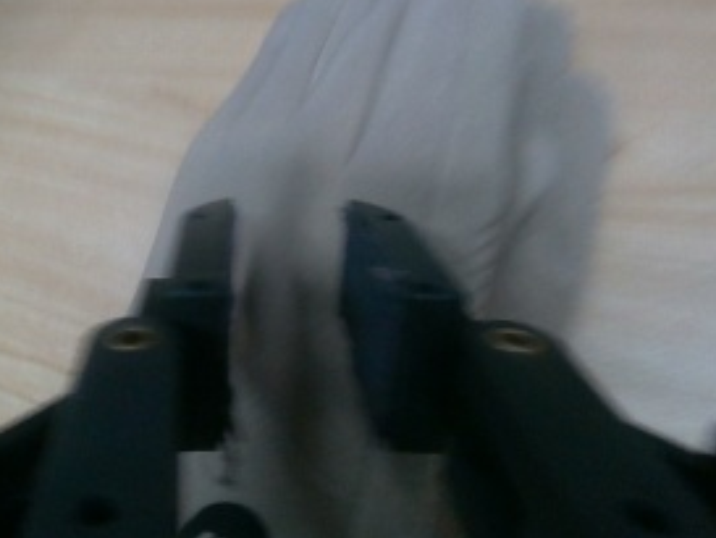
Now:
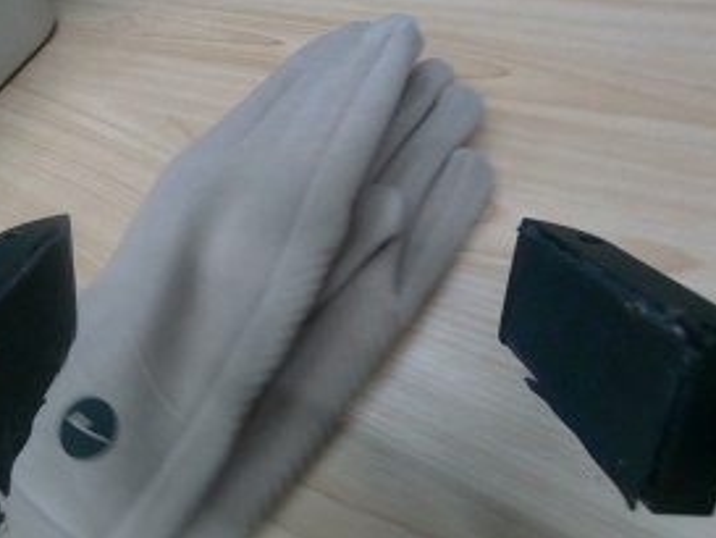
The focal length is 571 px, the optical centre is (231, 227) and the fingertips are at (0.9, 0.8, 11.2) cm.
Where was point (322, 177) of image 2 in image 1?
[463, 127]
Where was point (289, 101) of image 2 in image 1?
[356, 35]
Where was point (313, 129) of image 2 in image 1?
[433, 63]
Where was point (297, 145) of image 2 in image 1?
[417, 87]
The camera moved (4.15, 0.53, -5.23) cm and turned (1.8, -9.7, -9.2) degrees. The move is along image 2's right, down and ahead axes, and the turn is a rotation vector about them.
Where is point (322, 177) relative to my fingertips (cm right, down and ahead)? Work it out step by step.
Same point in image 1: (463, 127)
Lens distortion: small
With the camera's turn undone = (463, 127) rotated by (-1.8, 9.7, 9.2) degrees = (597, 187)
Disparity in x = 597 − 322 = 275 px
Pixels from centre = 597 − 231 = 366 px
Depth = (focal length × move right − pixels from centre × move ahead) / disparity = (571 × 4.15 − 366 × (-5.23)) / 275 = (2369.65 − (-1914.18)) / 275 = 4283.83 / 275 = 15.6 cm
Right of the camera = (x − centre x) × depth / focal length = (322 − 231) × 15.6 / 571 = 2.5 cm
Down from the camera = (y − centre y) × depth / focal length = (177 − 227) × 15.6 / 571 = -1.4 cm
From the fingertips = (right, down, depth) − fingertips = (2.5, -1.4, 15.6) − (0.9, 0.8, 11.2) = (1.6, -2.2, 4.4) cm
Is that point where the fingertips would close? no
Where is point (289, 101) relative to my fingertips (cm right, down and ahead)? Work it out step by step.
Same point in image 1: (356, 35)
Lens distortion: small
With the camera's turn undone = (356, 35) rotated by (-1.8, 9.7, 9.2) degrees = (490, 76)
Disparity in x = 490 − 289 = 201 px
Pixels from centre = 490 − 231 = 259 px
Depth = (focal length × move right − pixels from centre × move ahead) / disparity = (571 × 4.15 − 259 × (-5.23)) / 201 = (2369.65 − (-1354.57)) / 201 = 3724.22 / 201 = 18.5 cm
Right of the camera = (x − centre x) × depth / focal length = (289 − 231) × 18.5 / 571 = 1.9 cm
Down from the camera = (y − centre y) × depth / focal length = (101 − 227) × 18.5 / 571 = -4.1 cm
From the fingertips = (right, down, depth) − fingertips = (1.9, -4.1, 18.5) − (0.9, 0.8, 11.2) = (1.0, -4.9, 7.3) cm
Is that point where the fingertips would close? no
